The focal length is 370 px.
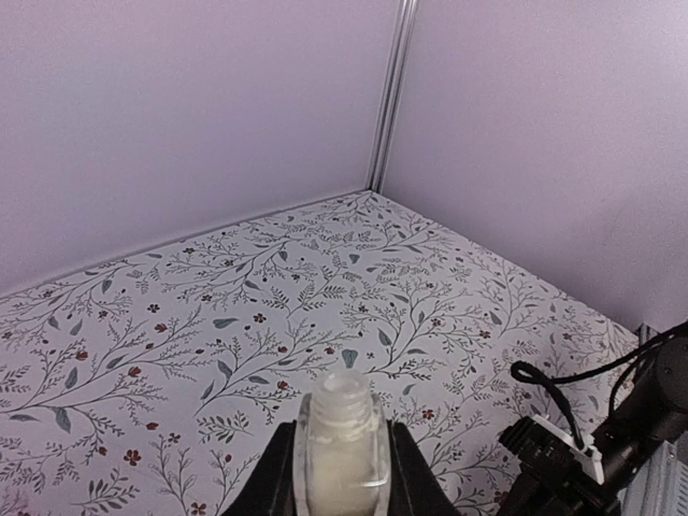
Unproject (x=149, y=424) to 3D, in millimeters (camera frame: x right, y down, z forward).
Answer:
(-184, 165, 296)

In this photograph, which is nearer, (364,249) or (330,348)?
(330,348)

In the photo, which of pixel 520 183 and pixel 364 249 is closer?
pixel 364 249

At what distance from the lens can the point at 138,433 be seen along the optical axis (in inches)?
11.15

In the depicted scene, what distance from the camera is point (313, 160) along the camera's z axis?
76.7 cm

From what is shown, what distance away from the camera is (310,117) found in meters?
0.702

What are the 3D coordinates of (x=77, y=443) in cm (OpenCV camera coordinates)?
(-24.8, 18.0, 25.3)

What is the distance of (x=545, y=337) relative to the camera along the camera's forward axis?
50.2 centimetres

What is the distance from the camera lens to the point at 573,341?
0.499 m

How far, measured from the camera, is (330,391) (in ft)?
0.246

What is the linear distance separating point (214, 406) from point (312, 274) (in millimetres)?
270

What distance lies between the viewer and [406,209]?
33.10 inches

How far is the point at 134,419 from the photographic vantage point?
0.968 feet

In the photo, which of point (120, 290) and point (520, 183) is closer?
point (120, 290)

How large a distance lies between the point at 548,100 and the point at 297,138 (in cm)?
51.0

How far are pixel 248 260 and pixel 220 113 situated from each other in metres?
0.250

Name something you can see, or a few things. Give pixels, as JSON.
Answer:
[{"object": "clear bottle", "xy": [342, 445]}]

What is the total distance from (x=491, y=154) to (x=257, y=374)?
0.636m
